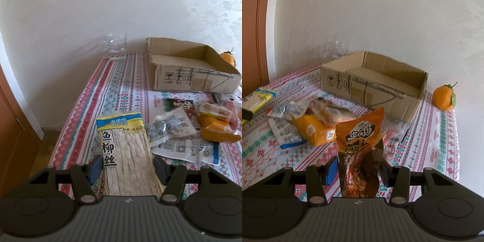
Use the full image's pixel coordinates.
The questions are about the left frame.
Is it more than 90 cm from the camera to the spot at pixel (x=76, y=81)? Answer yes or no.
no
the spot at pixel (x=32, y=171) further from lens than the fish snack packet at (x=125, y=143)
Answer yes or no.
yes
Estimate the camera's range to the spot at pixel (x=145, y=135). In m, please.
0.169 m
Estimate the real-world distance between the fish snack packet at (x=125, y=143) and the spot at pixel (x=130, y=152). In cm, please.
1.4 cm
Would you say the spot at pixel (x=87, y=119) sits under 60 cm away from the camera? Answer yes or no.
yes
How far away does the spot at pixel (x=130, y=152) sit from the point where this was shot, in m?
0.154 m
